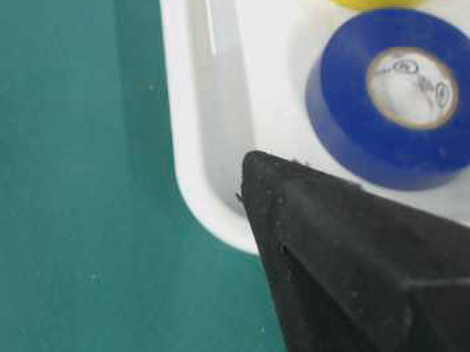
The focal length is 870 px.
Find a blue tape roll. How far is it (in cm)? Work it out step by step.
Location: (391, 45)
Edge pixels: (336, 32), (468, 164)
Apparent size = √((468 − 336)² + (164 − 32)²) = 187 px
Actual size ≈ 7.2 cm
Distance from the camera = focal length × actual size ÷ apparent size = 870 × 7.2 ÷ 187 = 33.5 cm
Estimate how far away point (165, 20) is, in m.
0.318
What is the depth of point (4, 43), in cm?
35.2
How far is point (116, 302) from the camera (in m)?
0.309
